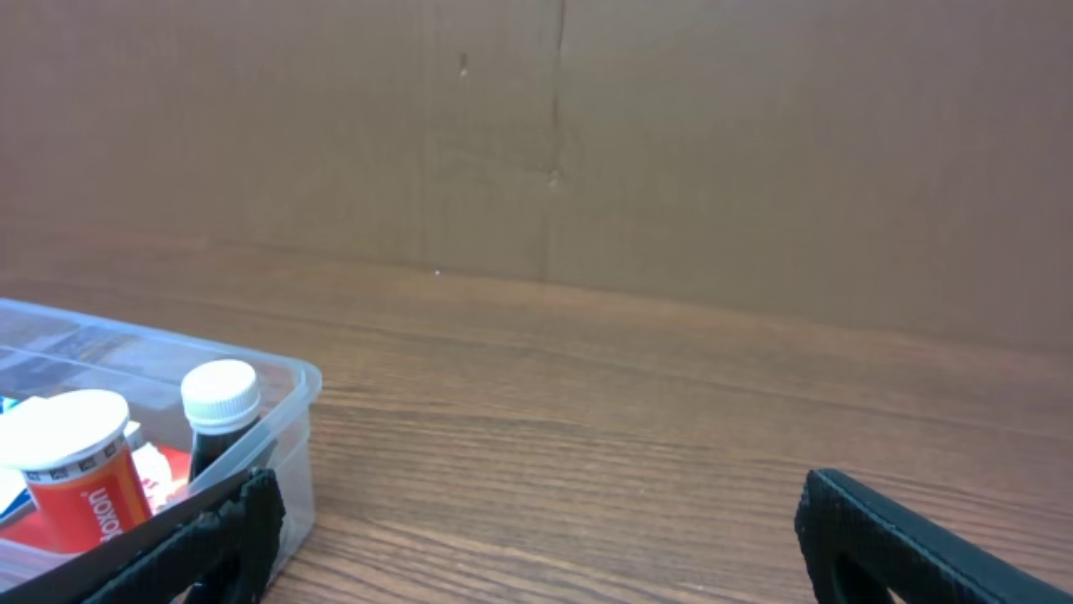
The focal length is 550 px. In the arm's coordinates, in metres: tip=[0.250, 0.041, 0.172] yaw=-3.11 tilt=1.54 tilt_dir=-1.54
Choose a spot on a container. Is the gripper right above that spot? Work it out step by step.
Container: pixel (69, 351)
Spot straight below the gripper: below the image
Error right in the image: about -0.275 m
Error up in the image: about 0.208 m
Image right, in the arm's axes = (cos(yaw), sin(yaw)) = (cos(-3.11), sin(-3.11)) = (-1.000, -0.032)
Image up, in the arm's axes = (-sin(yaw), cos(yaw)) = (0.032, -1.000)
Move = error right * image right + error up * image up = -0.275 * (-1.000, -0.032) + 0.208 * (0.032, -1.000) = (0.282, -0.199) m
Goal = tip + move = (0.250, 0.041) + (0.282, -0.199) = (0.532, -0.158) m
Length of the move = sqrt(0.282^2 + (-0.199)^2) = 0.345 m
Lined up (within 0.02 m)? 0.345 >= 0.02, so no
